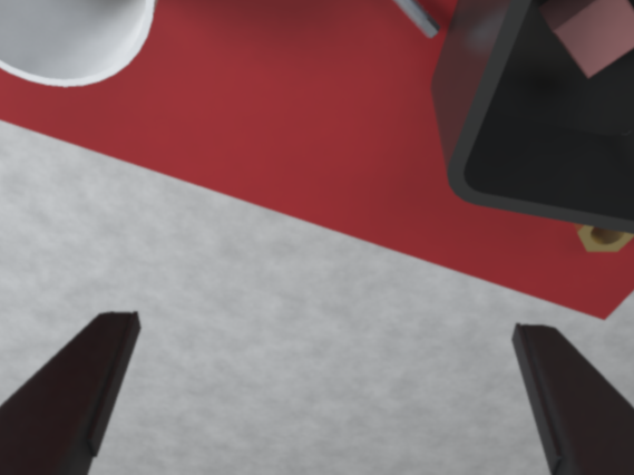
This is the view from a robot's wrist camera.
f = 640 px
**Fingertips to the block: how far (centimetres)? Tell me briefly.**
Distance is 24.9 centimetres.

**Is the bin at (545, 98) positioned less than 20 centimetres from the arm's fingertips?**
No.

**Would you say the cup is left or right of the gripper? Tell me briefly.**
Left, that's it.

**Need the left-right offset of the surface at (403, 126) wrt the fingertips. Answer in centimetres. Tell me briefly.**
Close to 4.4 centimetres to the right.

**i need the depth for the cup
Answer in centimetres. Tell me briefly.**
The camera is 29.9 centimetres from the cup.

